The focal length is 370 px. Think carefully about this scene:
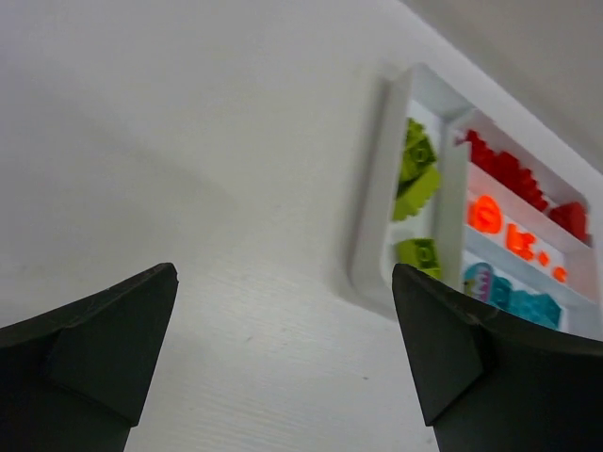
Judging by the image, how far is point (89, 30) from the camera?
27.2cm

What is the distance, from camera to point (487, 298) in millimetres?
341

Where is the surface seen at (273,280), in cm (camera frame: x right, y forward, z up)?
(-2.3, 29.0, -3.8)

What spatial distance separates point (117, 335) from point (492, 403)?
9.6cm

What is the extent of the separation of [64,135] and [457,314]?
26.4 centimetres

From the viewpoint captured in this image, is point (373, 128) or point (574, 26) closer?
point (373, 128)

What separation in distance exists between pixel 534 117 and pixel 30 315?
0.70 m

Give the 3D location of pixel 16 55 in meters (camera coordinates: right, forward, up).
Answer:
(-0.191, 0.243, 0.117)

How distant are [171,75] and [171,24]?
52mm

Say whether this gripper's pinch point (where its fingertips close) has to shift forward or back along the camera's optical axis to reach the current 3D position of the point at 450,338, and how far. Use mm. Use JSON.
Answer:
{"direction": "back", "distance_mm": 53}

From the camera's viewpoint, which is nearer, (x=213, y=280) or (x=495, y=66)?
(x=213, y=280)

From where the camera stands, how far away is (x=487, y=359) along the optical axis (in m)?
0.08

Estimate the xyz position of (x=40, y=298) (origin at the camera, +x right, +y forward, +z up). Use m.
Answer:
(-0.154, 0.214, -0.040)

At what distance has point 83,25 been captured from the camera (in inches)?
10.63

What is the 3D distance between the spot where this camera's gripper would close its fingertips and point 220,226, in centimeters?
14.4

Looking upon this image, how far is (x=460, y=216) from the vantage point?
0.37 m

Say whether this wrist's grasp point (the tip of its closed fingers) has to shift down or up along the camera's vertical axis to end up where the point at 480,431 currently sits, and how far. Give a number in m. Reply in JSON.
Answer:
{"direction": "down", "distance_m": 0.029}

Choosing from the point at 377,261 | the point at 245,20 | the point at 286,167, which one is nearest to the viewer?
the point at 377,261

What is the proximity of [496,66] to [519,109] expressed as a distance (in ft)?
0.25

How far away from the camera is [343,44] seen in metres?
0.41

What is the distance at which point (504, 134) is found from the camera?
45.7 centimetres

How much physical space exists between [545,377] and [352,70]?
400 mm

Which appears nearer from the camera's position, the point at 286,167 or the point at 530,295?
the point at 286,167

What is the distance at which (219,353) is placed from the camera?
25.5 cm

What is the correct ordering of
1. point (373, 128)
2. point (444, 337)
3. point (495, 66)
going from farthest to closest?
point (495, 66), point (373, 128), point (444, 337)

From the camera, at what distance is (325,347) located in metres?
0.30

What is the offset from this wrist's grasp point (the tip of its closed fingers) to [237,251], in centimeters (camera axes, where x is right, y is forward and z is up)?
(-4.4, 13.3, 0.0)
